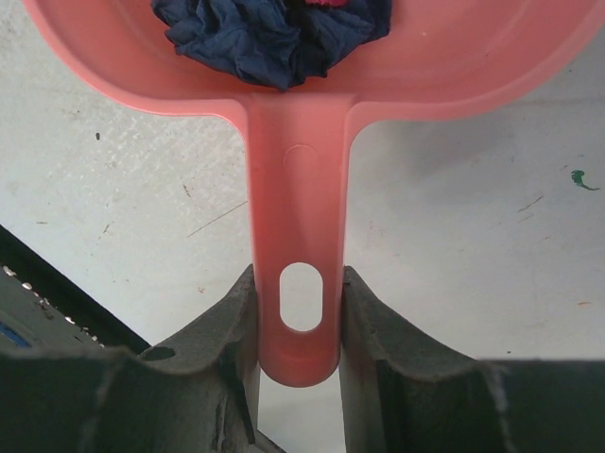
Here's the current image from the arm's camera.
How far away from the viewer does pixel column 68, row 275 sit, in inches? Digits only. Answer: 9.5
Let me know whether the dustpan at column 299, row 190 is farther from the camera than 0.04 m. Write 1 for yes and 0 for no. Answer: 1
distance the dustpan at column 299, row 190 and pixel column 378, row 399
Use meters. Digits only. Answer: 0.056
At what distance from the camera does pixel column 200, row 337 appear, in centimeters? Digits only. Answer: 8.2
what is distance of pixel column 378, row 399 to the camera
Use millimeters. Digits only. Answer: 61
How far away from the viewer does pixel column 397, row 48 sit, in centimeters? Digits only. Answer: 11.7
